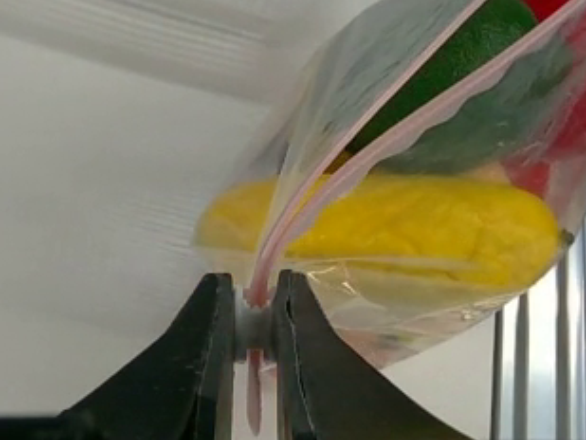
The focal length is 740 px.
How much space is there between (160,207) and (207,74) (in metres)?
0.106

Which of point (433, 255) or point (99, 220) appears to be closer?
point (433, 255)

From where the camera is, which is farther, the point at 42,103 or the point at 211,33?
the point at 211,33

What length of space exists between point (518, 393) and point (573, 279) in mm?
96

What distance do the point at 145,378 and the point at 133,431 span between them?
0.018 m

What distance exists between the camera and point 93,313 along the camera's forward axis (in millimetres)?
442

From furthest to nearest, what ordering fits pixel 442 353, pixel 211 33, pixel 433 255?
pixel 211 33 → pixel 442 353 → pixel 433 255

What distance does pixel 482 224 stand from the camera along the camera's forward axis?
0.785 feet

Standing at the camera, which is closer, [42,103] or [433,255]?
[433,255]

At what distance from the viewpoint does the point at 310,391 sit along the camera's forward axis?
0.294 ft

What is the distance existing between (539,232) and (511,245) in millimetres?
14

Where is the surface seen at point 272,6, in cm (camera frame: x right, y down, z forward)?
(-1.4, -14.6, 50.2)

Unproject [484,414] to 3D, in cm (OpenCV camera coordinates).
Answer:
(12.3, 12.5, 48.7)

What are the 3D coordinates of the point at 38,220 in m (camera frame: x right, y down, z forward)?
(-0.158, 0.000, 0.451)

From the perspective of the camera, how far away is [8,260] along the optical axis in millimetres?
439

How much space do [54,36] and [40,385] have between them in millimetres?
234

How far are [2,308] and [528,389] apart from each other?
0.338 metres

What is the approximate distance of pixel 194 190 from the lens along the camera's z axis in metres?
0.485

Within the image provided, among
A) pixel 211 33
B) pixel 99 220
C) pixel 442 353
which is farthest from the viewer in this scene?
pixel 211 33

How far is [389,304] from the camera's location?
0.240m

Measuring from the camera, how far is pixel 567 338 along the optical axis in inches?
20.45

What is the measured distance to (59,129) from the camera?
0.475 m

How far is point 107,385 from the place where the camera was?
3.54 inches
